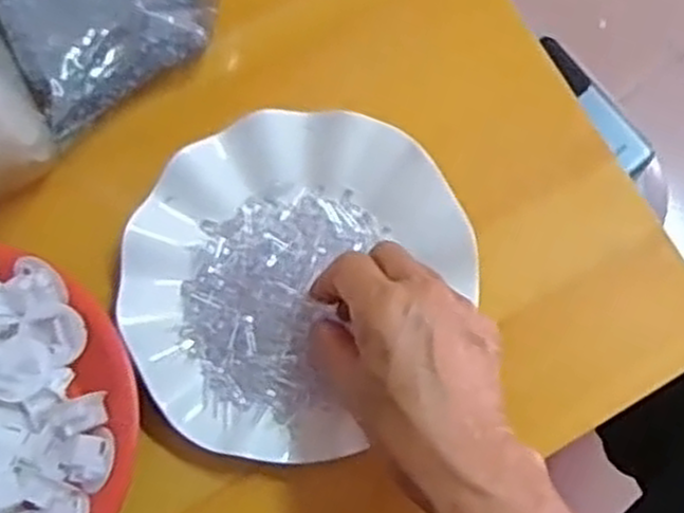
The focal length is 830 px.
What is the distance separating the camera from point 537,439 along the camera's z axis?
0.441 m

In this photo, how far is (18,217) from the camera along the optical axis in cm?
51.3

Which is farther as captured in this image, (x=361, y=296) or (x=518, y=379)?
(x=518, y=379)

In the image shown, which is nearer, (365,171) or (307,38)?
(365,171)

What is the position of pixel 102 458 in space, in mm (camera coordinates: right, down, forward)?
(-121, 103, 431)

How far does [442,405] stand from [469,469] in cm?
2.8

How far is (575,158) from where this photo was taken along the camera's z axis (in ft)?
1.512

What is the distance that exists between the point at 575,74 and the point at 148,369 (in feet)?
1.341

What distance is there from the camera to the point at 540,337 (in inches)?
17.77

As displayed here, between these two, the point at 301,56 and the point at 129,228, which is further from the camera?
the point at 301,56

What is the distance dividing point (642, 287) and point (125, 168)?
1.029 feet

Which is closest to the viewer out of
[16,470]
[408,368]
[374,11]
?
[408,368]

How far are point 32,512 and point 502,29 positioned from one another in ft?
1.200

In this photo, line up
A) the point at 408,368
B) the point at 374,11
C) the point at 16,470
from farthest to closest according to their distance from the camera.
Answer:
the point at 374,11, the point at 16,470, the point at 408,368

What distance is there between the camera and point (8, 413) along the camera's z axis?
1.415 ft

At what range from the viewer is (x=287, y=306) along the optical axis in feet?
1.429

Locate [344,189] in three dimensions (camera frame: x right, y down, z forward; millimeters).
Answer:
(2, -36, 464)

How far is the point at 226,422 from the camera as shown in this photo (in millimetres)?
430

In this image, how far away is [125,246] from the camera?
44.9 cm

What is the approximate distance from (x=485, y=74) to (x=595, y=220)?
0.353ft

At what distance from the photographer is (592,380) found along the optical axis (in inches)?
17.43

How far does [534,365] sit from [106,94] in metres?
0.282

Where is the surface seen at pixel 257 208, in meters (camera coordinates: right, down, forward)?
(-0.046, -0.026, 0.465)
